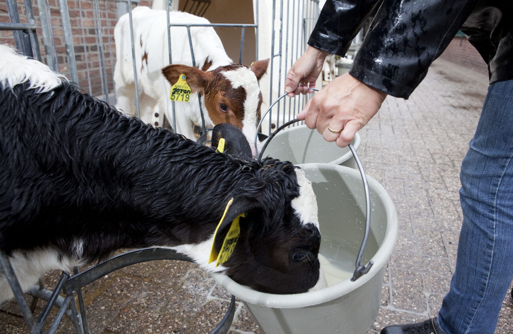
What would the grey plastic bucket near <309, 147> measure tip to tip? Roughly is fine.
My estimate is 0.3 m.

